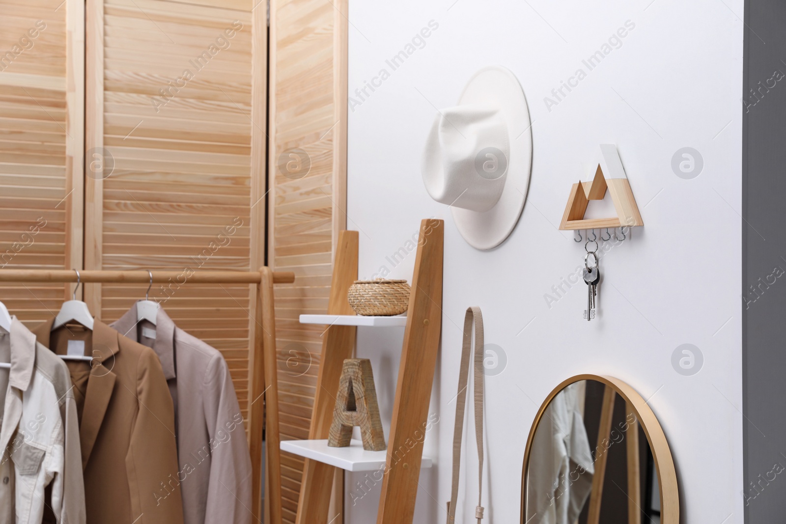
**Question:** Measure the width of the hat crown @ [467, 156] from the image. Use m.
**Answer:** ~0.173 m

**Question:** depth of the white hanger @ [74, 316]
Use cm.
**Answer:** ~268.4 cm

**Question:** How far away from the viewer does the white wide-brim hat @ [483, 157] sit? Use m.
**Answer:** ~2.302 m

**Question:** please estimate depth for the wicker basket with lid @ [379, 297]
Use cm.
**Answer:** ~253.9 cm

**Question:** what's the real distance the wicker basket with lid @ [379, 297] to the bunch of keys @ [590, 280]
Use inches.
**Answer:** ~24.2 in

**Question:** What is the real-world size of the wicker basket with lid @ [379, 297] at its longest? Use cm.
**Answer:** ~14.2 cm

